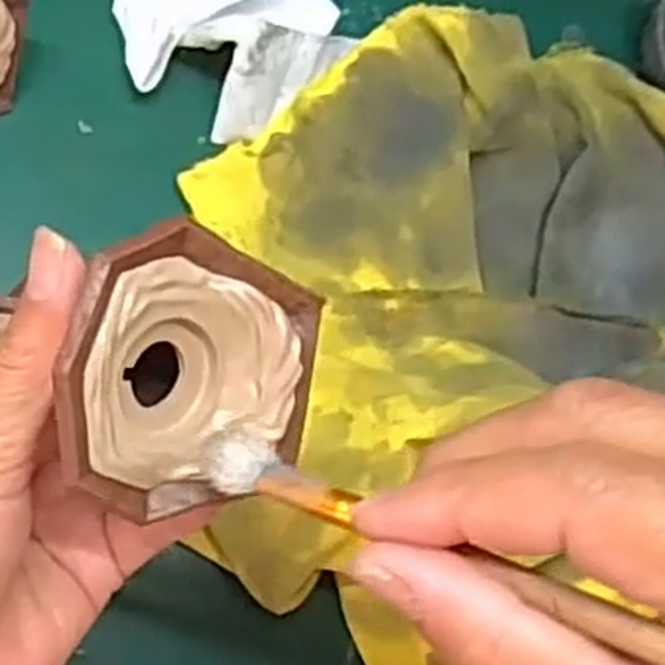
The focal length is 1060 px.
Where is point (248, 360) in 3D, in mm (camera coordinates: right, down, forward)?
(-20, 7, 246)

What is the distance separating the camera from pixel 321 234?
0.43 meters

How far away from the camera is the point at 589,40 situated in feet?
1.62

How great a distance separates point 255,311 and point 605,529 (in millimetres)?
98

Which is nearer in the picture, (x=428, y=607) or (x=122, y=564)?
(x=428, y=607)

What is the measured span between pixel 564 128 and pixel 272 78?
125 millimetres

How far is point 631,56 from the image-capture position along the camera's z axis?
0.50 m

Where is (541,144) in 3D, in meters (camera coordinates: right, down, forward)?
(0.082, -0.075, 0.459)

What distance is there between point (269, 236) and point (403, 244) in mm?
57

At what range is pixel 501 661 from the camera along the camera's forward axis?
185mm

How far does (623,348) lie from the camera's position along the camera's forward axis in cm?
43.9

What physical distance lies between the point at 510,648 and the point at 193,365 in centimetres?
9.9

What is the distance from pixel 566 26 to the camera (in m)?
0.49

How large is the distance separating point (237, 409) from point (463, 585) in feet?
0.26

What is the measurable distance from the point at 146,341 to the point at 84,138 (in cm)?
20.8

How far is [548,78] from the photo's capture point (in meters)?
0.47

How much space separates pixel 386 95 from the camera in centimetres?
44.6

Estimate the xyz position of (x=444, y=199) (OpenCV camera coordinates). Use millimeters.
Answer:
(42, -52, 443)

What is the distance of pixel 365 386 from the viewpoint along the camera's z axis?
37.4 cm
